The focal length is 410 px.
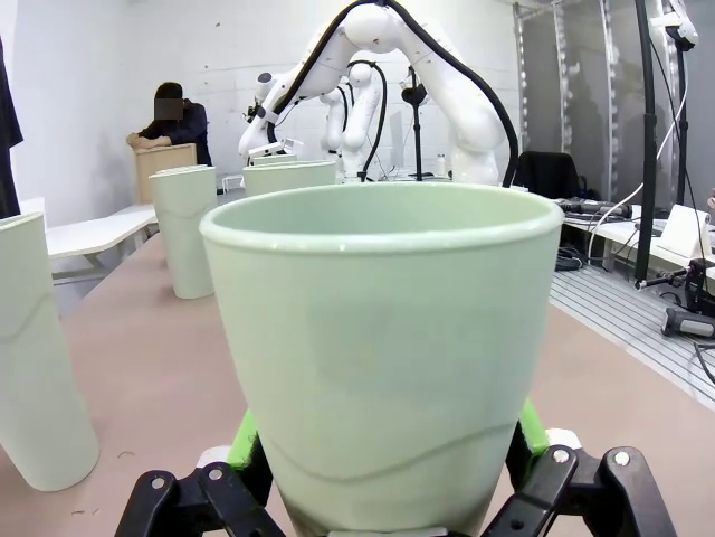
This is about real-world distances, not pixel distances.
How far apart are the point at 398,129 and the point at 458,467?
3.217 m

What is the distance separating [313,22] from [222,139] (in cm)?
137.4

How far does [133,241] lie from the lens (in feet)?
3.966

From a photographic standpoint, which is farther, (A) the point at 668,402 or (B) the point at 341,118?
(B) the point at 341,118

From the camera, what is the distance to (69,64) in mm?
1693

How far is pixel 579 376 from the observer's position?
28.6cm

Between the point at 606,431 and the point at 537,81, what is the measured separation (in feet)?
14.112

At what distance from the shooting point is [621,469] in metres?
0.076

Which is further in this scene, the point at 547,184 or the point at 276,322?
the point at 547,184

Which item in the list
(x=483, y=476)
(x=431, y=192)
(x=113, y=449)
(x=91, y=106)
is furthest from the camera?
(x=91, y=106)

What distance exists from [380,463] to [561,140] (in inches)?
163.62

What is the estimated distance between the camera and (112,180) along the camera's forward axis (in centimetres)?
253.5

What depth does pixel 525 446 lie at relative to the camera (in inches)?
3.93

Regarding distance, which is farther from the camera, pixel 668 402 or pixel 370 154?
pixel 370 154

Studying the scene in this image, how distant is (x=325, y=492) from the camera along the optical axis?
0.272 feet

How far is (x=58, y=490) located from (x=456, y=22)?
169.63 inches

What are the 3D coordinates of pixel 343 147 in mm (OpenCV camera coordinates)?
(-79, -667, 2031)

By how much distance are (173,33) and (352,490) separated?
156.48 inches

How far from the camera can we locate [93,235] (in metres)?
1.063

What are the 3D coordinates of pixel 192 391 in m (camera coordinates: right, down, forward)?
(-0.133, 0.092, 0.297)

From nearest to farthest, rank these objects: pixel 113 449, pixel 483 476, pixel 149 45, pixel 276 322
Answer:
pixel 276 322, pixel 483 476, pixel 113 449, pixel 149 45

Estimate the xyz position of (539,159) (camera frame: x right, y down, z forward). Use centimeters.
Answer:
(116.1, -75.0, 236.6)

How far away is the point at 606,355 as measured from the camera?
31.1 centimetres
